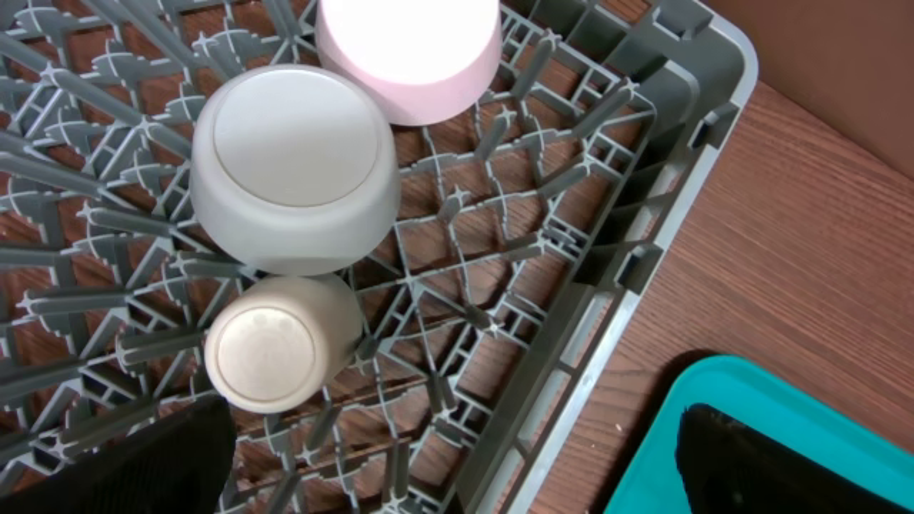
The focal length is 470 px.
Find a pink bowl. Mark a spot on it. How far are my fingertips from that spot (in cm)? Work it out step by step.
Where the fingertips would meet: pixel (453, 422), depth ≈ 9.5 cm
Pink bowl: pixel (414, 49), depth ≈ 25.5 cm
Ahead = object depth - fingertip depth = 25.5 - 9.5 = 16.0 cm
Right of the fingertips ≈ -2.3 cm
Down from the fingertips ≈ -14.9 cm
Straight-line distance = √(ahead² + right² + down²) = √(16.0² + (-2.3)² + (-14.9)²) = 22.0 cm
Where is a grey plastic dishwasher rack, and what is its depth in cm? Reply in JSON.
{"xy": [664, 66], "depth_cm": 30.7}
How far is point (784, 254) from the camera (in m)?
0.375
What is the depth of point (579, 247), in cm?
33.9
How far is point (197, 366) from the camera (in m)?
0.308
